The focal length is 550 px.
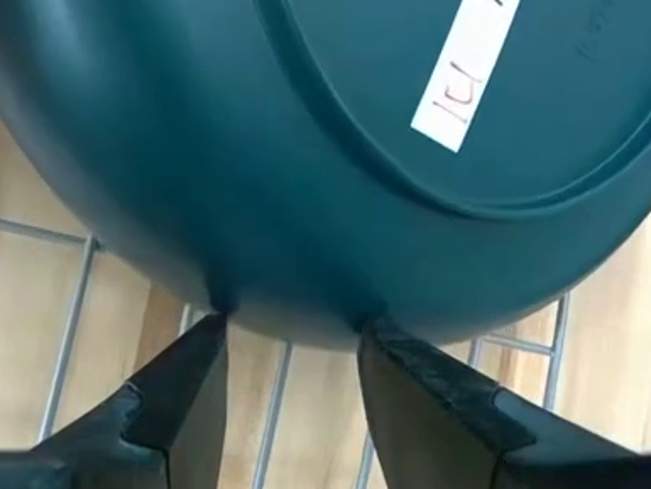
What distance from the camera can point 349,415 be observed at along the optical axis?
0.532 ft

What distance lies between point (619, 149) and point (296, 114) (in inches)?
3.15

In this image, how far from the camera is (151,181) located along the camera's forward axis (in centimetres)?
8.3

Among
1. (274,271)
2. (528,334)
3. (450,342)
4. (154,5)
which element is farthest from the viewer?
(528,334)

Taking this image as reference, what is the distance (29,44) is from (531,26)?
0.095 meters

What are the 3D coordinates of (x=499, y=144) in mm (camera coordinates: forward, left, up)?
(111, -33, 19)

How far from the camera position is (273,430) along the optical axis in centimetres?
15.4

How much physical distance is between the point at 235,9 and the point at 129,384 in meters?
0.055

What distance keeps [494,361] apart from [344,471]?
0.192 feet

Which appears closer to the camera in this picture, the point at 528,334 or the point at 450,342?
the point at 450,342

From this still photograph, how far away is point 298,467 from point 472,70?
0.372ft

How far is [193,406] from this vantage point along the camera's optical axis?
0.067 meters

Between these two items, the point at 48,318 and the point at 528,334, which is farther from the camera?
the point at 528,334

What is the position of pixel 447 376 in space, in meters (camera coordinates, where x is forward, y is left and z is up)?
(0.081, -0.017, -0.019)

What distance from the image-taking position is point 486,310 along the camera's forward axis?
0.115m

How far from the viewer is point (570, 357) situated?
0.191 m

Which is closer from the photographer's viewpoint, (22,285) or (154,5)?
(154,5)

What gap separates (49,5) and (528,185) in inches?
3.59

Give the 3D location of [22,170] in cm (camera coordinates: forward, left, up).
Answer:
(12.9, 7.7, 1.9)

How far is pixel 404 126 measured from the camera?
0.324 feet

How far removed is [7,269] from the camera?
0.128 metres

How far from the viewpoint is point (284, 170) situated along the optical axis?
87mm

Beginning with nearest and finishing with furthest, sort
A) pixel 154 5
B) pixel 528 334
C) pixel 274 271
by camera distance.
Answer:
pixel 154 5, pixel 274 271, pixel 528 334
